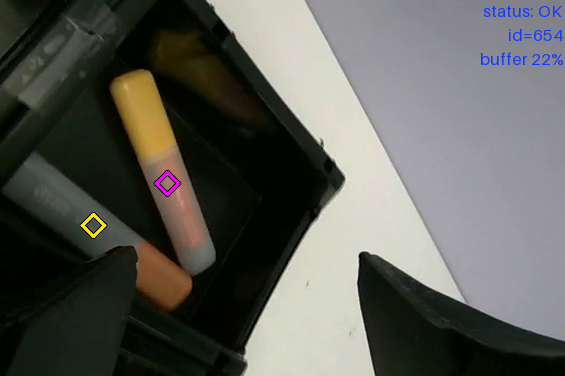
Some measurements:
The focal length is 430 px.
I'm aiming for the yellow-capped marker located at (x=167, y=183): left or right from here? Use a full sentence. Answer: The lateral correction needed for the yellow-capped marker located at (x=167, y=183) is to the left.
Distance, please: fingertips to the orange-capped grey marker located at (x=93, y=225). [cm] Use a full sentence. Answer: Measured from the fingertips, the orange-capped grey marker located at (x=93, y=225) is 8.8 centimetres away.
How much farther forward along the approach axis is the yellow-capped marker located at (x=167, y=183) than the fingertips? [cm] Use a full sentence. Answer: Ignoring sideways offset, the yellow-capped marker located at (x=167, y=183) is ahead of the fingertips along the gripper's pointing direction by 7.8 centimetres.
